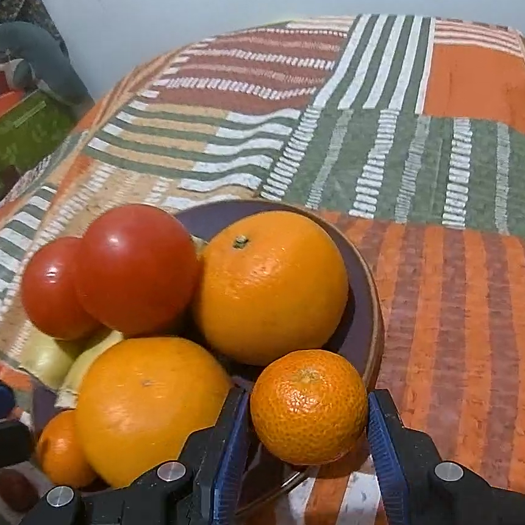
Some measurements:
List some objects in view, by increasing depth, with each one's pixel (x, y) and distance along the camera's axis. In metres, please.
1. large orange fruit: [308, 407]; 0.103 m
2. large orange fruit: [139, 402]; 0.112 m
3. red tomato: [137, 267]; 0.116 m
4. large orange fruit: [60, 455]; 0.121 m
5. red tomato: [50, 300]; 0.132 m
6. large orange fruit: [274, 285]; 0.135 m
7. dark round plate: [358, 338]; 0.153 m
8. yellow-green fruit: [49, 360]; 0.154 m

